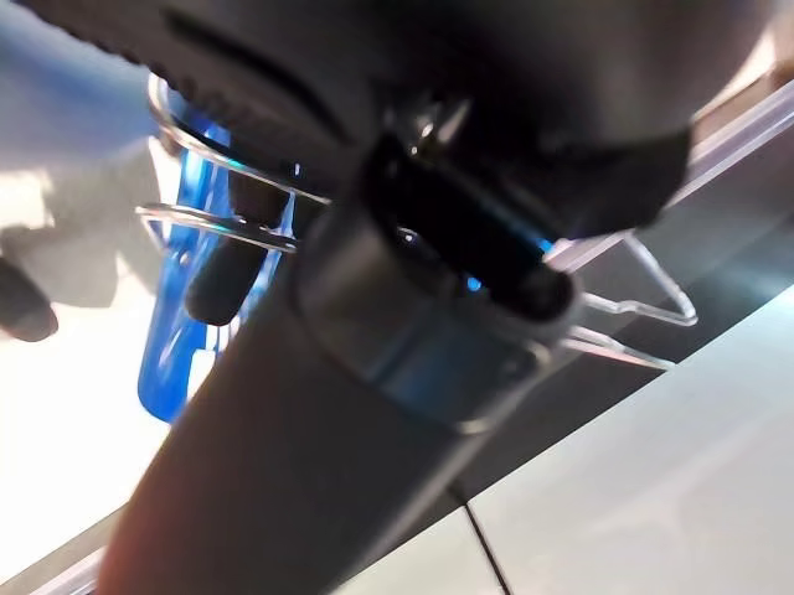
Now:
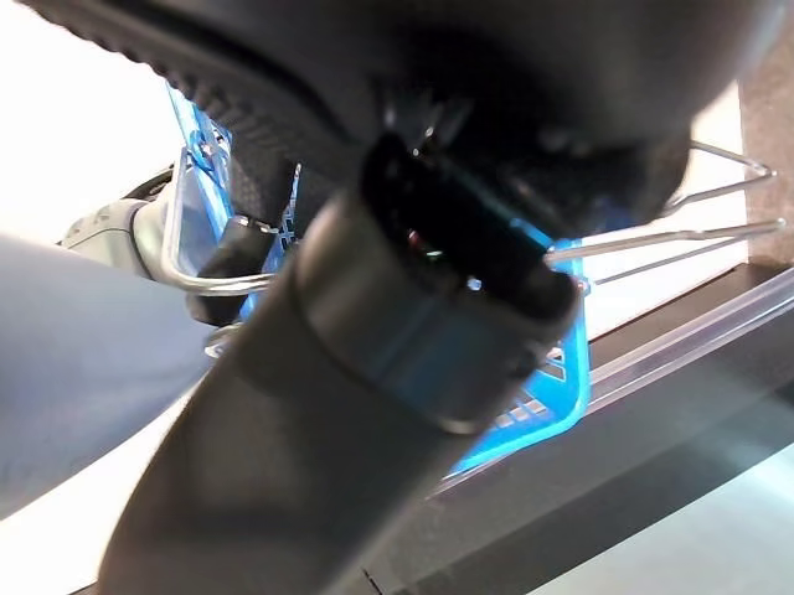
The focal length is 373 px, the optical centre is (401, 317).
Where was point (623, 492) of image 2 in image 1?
[650, 324]
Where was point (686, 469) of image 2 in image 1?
[716, 292]
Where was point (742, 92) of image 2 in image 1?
out of view
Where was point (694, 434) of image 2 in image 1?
[725, 252]
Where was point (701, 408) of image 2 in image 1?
[734, 220]
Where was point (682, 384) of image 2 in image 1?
[715, 193]
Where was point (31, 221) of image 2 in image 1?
out of view
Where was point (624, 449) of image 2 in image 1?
[651, 276]
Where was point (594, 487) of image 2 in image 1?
[620, 322]
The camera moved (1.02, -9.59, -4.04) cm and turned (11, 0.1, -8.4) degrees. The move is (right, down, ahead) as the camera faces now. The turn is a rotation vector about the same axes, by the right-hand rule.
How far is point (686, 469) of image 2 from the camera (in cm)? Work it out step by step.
In image 1: (716, 292)
Lens distortion: small
With the camera's turn undone = (716, 292) rotated by (-11, -0.1, 8.4) degrees = (715, 411)
Shift in y = 411 - 469 = -58 px
Pixels from centre = 411 - 317 = 94 px
Depth = (focal length × move down - pixels from centre × move ahead) / shift = (373 × (-9.59) - 94 × (-4.04)) / (-58) = (-3577.07 - (-379.76)) / (-58) = -3197.31 / (-58) = 55.1 cm
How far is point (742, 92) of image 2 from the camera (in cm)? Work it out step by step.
In image 1: out of view, so can't triangulate
Depth ≈ 52.6 cm
